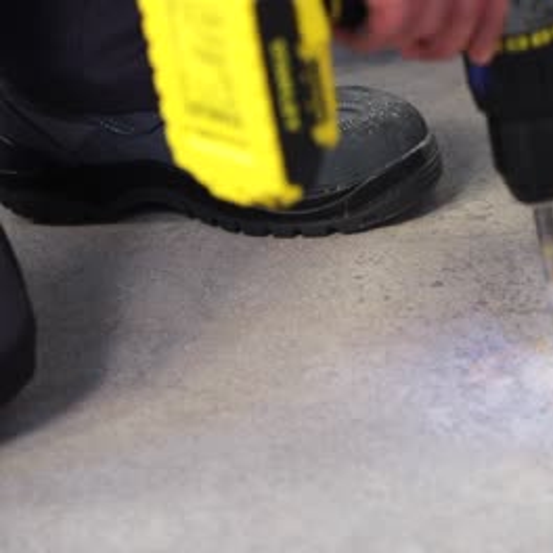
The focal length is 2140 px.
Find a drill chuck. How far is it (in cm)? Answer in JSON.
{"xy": [533, 156], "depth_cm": 107.1}
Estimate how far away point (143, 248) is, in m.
1.36
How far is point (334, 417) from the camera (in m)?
1.14
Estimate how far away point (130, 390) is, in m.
1.19
